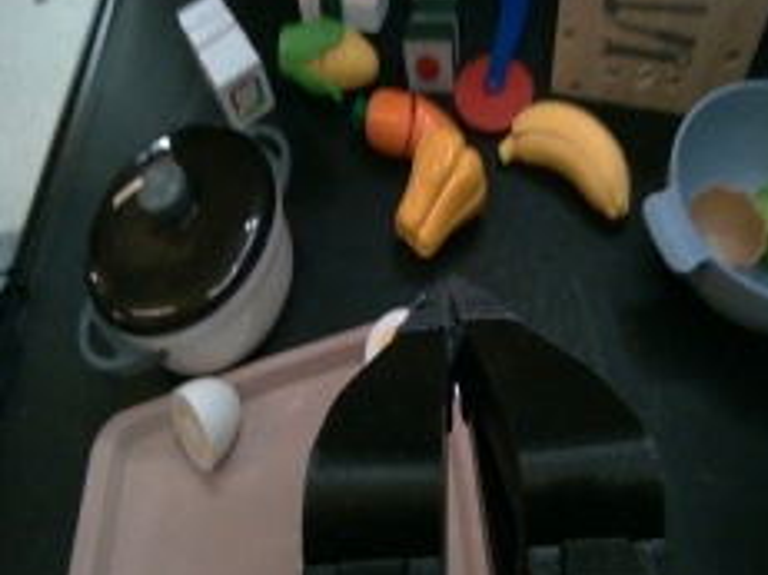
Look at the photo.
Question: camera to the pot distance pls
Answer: 0.287 metres

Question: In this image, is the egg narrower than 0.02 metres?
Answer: Nope

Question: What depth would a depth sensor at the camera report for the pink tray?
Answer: 0.271 metres

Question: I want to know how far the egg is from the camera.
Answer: 0.278 metres

